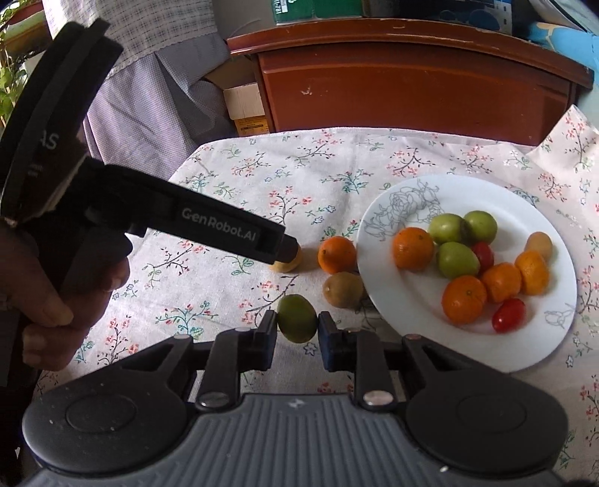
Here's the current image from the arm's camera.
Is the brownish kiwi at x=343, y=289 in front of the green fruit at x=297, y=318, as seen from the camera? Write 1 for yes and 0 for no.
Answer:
0
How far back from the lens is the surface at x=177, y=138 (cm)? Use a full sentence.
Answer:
Measured from the camera, the surface at x=177, y=138 is 50.5 centimetres away.
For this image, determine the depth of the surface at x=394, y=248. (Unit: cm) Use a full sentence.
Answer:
The surface at x=394, y=248 has a depth from the camera of 20.0 centimetres.
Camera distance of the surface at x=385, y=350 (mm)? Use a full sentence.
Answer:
The surface at x=385, y=350 is at a depth of 88 millimetres.
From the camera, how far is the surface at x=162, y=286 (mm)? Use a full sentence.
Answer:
Measured from the camera, the surface at x=162, y=286 is 245 millimetres away.
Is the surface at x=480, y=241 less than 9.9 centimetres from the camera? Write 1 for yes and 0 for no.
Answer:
0
